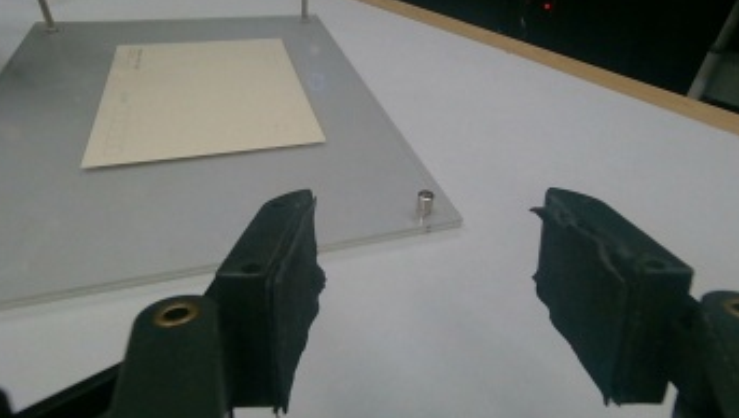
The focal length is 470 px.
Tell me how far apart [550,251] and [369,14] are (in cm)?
46.4

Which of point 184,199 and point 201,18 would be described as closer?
point 184,199

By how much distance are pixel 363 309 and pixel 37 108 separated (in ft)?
0.830

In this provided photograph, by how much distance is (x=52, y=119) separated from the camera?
0.289 metres

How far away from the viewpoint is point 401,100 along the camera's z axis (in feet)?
1.123

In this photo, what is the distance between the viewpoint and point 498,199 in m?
0.258

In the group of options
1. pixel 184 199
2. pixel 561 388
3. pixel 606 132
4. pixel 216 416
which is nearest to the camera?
pixel 216 416

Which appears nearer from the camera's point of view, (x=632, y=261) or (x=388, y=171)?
(x=632, y=261)

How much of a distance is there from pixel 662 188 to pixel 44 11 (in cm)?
48.7

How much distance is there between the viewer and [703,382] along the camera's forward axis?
0.059 meters

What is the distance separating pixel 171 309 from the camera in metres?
0.067

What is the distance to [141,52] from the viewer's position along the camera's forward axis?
14.76 inches

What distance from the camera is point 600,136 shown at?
1.052 feet

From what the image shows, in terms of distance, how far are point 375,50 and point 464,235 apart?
245mm

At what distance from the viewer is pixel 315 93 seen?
34.0 cm

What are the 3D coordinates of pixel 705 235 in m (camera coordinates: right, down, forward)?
(0.181, 0.015, 0.244)

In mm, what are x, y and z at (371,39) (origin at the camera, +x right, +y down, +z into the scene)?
(2, -159, 436)

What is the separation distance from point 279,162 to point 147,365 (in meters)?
0.219

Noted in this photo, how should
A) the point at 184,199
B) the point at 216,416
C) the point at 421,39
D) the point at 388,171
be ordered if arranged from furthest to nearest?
the point at 421,39, the point at 388,171, the point at 184,199, the point at 216,416

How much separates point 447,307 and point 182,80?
25.8cm

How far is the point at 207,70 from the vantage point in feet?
1.175

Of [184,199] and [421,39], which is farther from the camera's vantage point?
[421,39]

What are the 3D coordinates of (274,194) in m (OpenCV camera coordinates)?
(-0.049, -0.008, 0.247)
